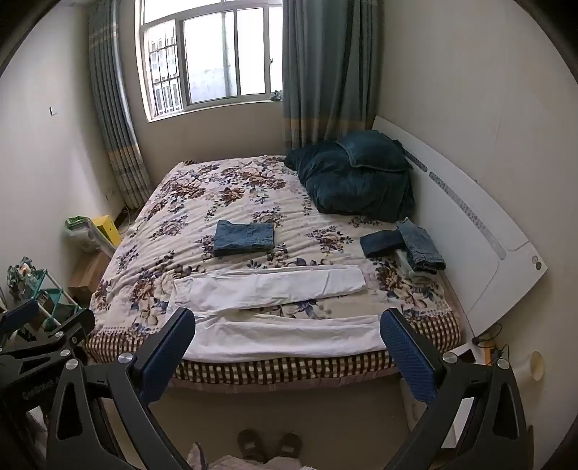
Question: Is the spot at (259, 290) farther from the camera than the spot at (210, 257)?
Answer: no

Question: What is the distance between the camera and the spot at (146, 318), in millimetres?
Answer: approx. 756mm

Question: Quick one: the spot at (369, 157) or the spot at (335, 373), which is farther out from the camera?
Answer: the spot at (369, 157)

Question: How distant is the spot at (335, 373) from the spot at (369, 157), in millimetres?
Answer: approx. 1137mm

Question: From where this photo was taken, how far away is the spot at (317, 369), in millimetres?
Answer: approx. 657mm

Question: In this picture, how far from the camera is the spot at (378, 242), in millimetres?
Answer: approx. 1022mm

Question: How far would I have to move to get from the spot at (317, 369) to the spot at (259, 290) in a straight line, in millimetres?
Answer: approx. 387mm

